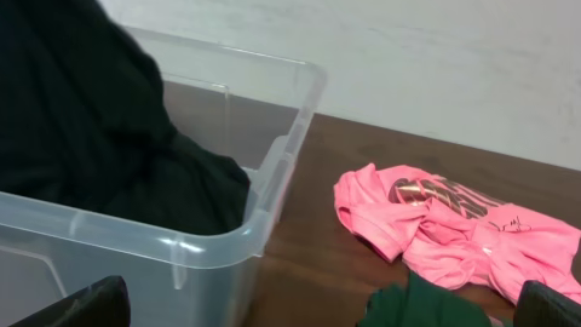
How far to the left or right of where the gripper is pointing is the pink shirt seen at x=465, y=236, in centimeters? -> About 12.5 centimeters right.
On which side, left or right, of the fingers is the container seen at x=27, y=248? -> Pretty sure it's left.
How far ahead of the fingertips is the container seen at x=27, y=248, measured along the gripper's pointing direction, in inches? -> Around 3.1 inches to go.
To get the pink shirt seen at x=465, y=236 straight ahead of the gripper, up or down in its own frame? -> Move the gripper down.
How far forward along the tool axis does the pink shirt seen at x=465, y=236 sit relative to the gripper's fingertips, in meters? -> Roughly 0.215 meters ahead of the tips.
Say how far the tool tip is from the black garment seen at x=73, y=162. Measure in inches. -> Distance is 9.4 inches.
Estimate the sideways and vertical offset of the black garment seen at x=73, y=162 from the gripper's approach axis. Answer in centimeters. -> You'd move 16.7 centimeters left and 3.5 centimeters down.
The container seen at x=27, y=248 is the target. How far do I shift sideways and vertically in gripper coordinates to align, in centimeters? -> The gripper should go 13.9 centimeters left and 4.1 centimeters down.
